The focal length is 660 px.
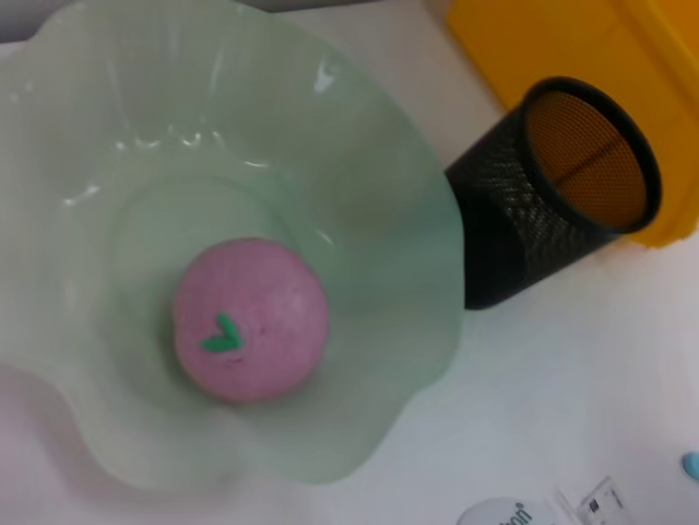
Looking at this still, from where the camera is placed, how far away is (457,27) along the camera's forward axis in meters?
0.458

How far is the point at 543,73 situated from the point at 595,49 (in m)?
0.038

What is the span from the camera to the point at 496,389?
1.175ft

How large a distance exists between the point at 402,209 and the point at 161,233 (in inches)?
4.60

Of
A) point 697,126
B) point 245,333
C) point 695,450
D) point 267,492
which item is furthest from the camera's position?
point 695,450

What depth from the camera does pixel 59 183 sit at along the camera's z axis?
0.937ft

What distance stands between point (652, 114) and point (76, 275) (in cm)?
31.1

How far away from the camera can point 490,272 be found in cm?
33.8

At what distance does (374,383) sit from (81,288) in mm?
129

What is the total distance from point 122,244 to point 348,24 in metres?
0.215

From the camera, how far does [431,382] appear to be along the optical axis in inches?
10.90

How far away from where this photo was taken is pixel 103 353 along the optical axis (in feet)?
0.904

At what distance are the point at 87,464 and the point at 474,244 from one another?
0.199 meters

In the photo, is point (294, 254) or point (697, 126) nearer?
point (294, 254)

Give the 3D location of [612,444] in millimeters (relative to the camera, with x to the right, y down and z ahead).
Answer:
(152, 101, 378)

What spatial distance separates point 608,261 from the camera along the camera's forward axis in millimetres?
439

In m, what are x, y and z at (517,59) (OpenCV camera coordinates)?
(0.112, -0.131, 0.428)

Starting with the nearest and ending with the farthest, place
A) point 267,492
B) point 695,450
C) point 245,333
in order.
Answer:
point 245,333, point 267,492, point 695,450

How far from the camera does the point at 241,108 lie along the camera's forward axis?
333 millimetres

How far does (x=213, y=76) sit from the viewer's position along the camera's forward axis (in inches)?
12.63

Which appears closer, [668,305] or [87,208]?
[87,208]

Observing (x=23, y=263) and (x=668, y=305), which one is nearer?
(x=23, y=263)

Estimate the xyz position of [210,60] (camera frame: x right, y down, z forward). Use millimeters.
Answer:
(-62, -97, 317)
